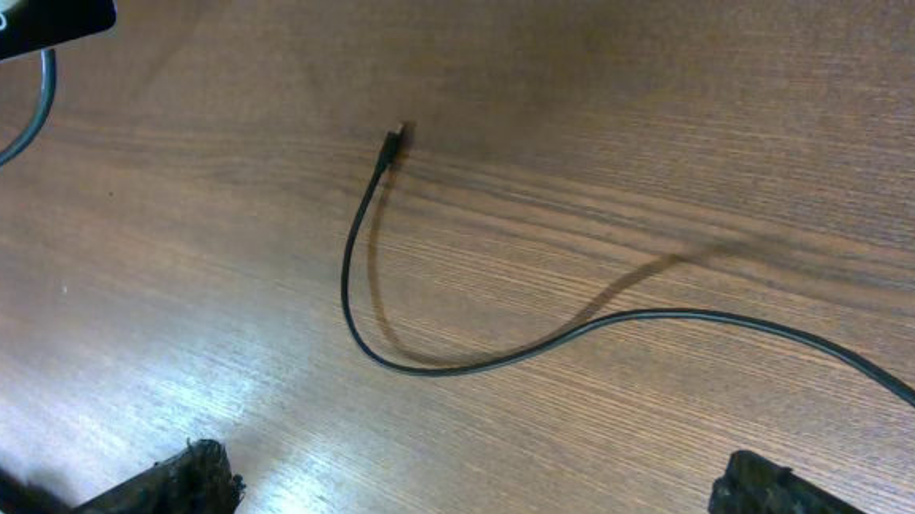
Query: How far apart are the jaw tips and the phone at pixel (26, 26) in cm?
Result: 22.0
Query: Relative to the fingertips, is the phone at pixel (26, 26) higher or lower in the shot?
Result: higher
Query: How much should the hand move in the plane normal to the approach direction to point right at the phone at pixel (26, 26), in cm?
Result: left by 16.1 / up by 7.9
